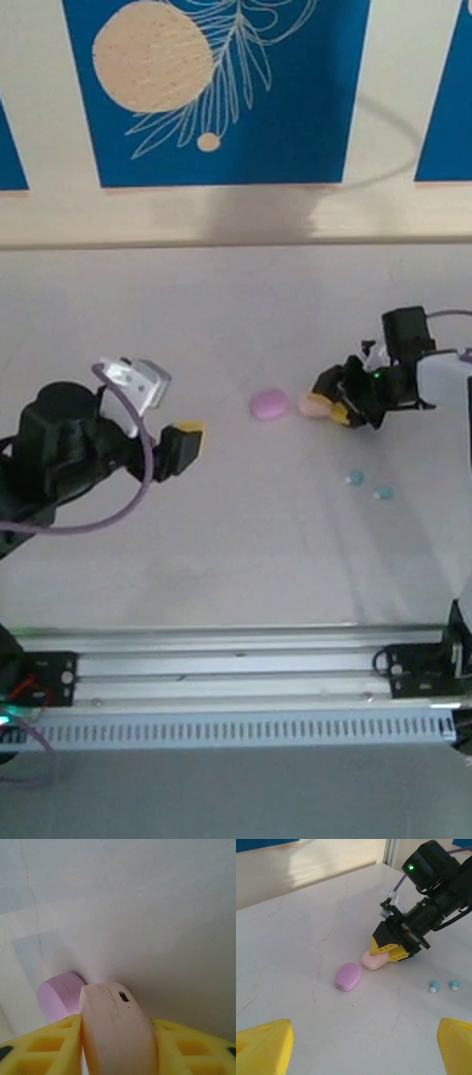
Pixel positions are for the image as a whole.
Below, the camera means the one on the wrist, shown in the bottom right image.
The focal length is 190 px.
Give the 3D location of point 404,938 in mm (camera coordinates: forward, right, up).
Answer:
(352, 94, 34)

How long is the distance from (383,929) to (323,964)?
0.148 meters

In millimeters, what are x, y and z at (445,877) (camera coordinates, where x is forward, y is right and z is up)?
(310, 152, 132)

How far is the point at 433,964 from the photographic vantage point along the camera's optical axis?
1.433 feet

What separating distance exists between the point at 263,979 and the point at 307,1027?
0.447 feet

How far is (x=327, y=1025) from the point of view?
1.093 feet

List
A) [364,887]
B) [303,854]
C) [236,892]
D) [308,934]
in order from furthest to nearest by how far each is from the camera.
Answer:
[364,887] > [303,854] > [236,892] > [308,934]

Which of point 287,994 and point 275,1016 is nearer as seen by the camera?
point 275,1016

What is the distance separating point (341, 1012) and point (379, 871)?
0.580m

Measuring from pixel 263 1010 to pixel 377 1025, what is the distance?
0.202m

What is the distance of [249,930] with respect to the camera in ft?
1.557

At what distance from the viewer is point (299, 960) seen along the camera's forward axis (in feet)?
1.391

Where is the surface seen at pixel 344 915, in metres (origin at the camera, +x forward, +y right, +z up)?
(0.537, -0.026, 0.115)

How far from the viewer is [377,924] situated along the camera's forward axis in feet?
1.703

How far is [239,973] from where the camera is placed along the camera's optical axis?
394 millimetres

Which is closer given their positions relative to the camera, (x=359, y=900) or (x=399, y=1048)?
(x=399, y=1048)

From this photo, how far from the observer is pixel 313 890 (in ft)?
2.005

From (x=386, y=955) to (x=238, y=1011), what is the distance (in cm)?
29.2

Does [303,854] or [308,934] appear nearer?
[308,934]

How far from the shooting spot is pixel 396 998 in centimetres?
37.4

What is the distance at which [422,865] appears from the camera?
32.1cm

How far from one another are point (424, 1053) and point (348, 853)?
2.154 ft

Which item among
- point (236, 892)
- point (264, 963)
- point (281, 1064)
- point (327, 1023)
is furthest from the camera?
point (236, 892)
